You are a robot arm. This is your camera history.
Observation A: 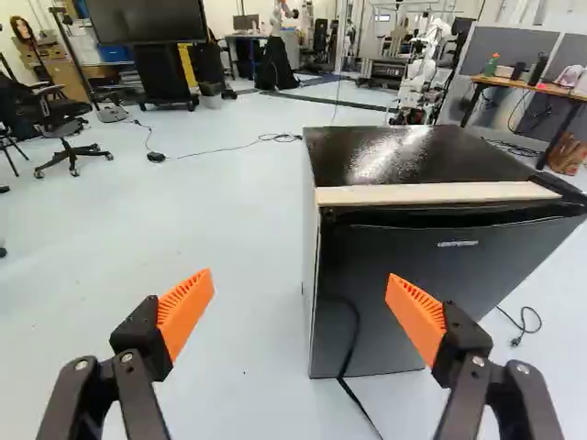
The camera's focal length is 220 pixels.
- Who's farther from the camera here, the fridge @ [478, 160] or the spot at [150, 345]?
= fridge @ [478, 160]
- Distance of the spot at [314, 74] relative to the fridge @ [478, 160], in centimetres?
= 765
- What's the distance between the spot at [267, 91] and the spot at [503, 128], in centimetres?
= 459
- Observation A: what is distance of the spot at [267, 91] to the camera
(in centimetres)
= 510
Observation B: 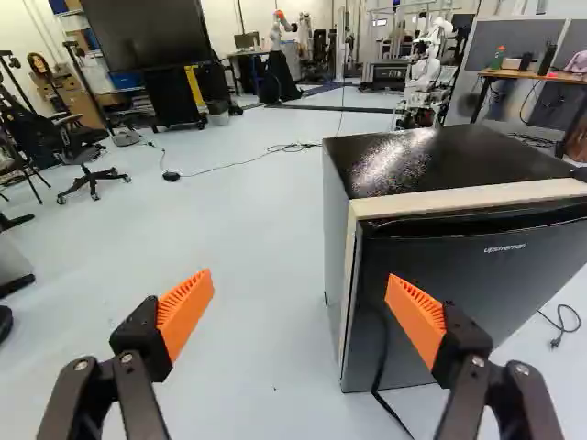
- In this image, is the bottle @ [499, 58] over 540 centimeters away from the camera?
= Nope.
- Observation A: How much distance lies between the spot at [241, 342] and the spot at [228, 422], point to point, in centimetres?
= 27
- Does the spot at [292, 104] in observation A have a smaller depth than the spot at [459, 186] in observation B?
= Nope.
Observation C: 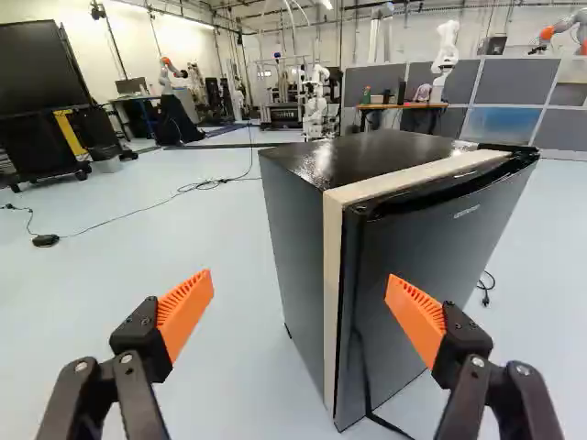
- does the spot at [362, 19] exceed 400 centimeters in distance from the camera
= Yep.
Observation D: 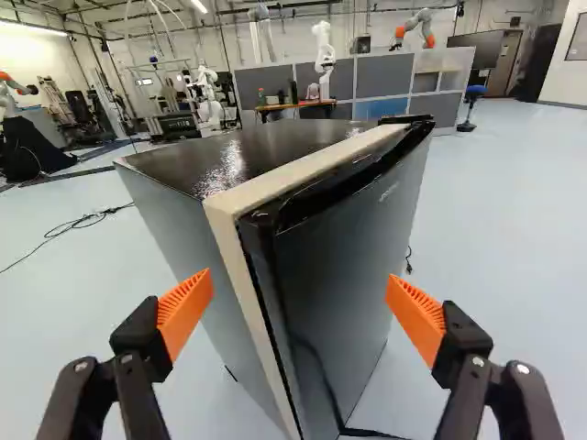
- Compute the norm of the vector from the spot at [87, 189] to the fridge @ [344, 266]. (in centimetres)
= 397
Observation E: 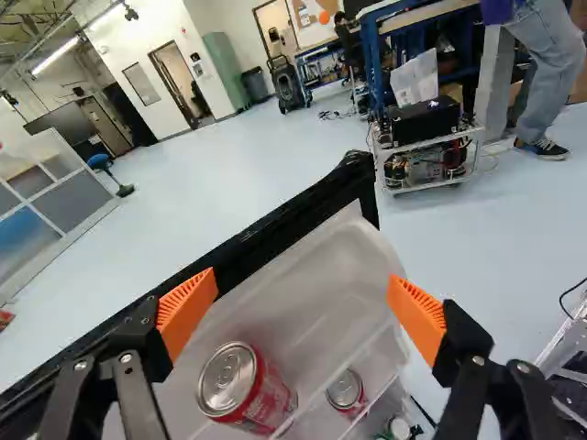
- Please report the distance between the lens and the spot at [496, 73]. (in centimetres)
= 133
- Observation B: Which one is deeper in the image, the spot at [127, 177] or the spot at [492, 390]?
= spot at [127, 177]
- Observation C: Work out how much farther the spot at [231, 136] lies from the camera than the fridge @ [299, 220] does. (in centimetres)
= 506
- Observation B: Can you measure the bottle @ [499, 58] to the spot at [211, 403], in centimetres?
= 371
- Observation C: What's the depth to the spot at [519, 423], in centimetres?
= 8
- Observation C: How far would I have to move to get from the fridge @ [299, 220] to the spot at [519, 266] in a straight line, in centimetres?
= 157
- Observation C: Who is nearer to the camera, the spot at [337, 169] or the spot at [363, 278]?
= spot at [363, 278]
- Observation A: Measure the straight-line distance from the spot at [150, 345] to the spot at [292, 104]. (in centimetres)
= 493
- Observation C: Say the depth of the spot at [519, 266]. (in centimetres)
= 129
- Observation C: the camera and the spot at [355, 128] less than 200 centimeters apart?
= Nope.
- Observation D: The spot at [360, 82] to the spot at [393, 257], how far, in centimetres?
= 363
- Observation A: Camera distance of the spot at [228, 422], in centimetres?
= 74
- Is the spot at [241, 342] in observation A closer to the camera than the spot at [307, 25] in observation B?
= Yep.
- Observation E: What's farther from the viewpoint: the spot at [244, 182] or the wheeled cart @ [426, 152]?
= spot at [244, 182]
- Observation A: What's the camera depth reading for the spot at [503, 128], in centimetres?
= 272
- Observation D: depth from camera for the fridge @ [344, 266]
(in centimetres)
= 29
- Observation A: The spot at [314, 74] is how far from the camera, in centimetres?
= 659
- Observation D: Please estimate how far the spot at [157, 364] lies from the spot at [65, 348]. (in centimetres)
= 139
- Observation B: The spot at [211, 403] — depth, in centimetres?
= 81
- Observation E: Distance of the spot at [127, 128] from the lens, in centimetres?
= 687
